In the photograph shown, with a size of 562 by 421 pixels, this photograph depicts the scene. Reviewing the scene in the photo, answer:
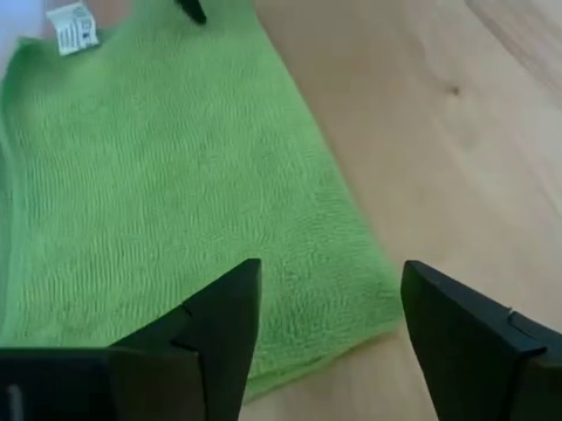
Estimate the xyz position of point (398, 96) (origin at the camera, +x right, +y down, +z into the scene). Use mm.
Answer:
(53, -51, 168)

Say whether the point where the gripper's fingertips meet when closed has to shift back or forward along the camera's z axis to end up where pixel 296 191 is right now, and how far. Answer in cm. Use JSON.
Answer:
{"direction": "forward", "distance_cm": 4.7}

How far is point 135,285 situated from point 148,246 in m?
0.017

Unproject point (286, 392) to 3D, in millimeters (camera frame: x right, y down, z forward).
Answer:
(2, 62, 129)

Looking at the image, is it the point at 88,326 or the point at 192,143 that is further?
the point at 192,143

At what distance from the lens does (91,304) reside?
155 millimetres

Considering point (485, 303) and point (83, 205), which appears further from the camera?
point (83, 205)

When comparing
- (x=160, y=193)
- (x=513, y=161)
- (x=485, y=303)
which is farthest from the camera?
(x=160, y=193)

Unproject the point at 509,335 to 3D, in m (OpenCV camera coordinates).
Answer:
(0.039, 0.021, 0.062)

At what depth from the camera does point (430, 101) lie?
0.532 feet

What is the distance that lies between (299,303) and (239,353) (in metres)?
0.059

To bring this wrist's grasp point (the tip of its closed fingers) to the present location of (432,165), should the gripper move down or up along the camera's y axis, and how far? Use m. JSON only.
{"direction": "up", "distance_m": 0.038}

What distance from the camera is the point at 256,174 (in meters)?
0.165

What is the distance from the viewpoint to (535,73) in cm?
15.4

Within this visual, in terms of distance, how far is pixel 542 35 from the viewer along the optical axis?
16.1cm

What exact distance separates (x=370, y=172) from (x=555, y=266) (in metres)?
0.073

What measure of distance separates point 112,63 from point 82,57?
0.92 inches

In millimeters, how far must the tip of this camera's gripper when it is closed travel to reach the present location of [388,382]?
44

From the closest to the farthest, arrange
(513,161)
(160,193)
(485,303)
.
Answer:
1. (485,303)
2. (513,161)
3. (160,193)

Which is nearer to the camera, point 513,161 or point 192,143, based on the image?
point 513,161

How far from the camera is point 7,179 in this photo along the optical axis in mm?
193

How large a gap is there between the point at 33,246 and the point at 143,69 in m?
0.104

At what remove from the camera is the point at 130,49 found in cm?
21.2

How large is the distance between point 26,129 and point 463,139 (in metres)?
0.214

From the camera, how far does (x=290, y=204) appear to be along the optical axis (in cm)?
15.5

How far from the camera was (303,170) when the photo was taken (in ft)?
0.523

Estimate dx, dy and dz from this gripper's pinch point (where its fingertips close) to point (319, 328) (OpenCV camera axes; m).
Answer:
(-0.002, 0.021, 0.024)
